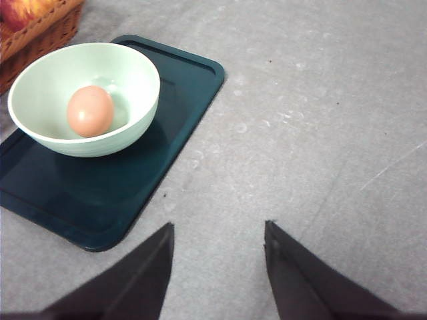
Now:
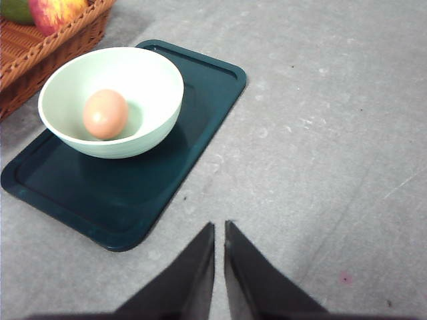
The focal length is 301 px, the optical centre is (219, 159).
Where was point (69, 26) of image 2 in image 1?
[39, 21]
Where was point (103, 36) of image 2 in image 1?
[76, 31]
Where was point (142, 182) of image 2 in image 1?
[120, 180]
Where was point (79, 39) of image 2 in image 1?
[51, 34]
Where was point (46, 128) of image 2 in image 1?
[17, 128]
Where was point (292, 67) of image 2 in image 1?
[270, 61]
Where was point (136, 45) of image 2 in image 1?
[111, 41]
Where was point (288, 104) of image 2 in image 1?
[267, 98]
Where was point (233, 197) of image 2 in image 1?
[214, 192]
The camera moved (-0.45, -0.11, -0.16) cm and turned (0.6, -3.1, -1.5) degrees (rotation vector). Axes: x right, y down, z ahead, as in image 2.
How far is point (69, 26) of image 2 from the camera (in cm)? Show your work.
In image 1: (39, 21)
Lens distortion: small
With the camera's turn undone = (39, 21) rotated by (-0.6, 3.1, 1.5) degrees = (65, 25)
Shift in x = 65 - 69 = -4 px, too small to triangulate
Estimated depth: about 34.9 cm
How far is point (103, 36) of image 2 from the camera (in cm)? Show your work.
In image 1: (76, 31)
Lens distortion: small
With the camera's turn undone = (76, 31) rotated by (-0.6, 3.1, 1.5) degrees = (99, 34)
Shift in x = 99 - 103 = -4 px, too small to triangulate
Estimated depth: about 43.8 cm
